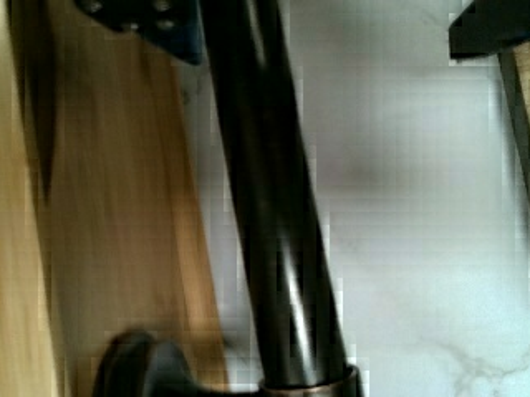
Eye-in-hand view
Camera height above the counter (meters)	0.218
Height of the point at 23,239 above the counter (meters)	0.132
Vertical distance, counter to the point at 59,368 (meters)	0.130
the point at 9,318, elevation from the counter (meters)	0.132
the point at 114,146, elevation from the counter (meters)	0.076
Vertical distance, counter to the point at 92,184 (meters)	0.095
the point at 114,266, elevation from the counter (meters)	0.088
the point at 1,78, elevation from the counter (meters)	0.131
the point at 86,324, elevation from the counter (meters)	0.109
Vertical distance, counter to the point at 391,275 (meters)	0.000
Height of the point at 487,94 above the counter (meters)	0.000
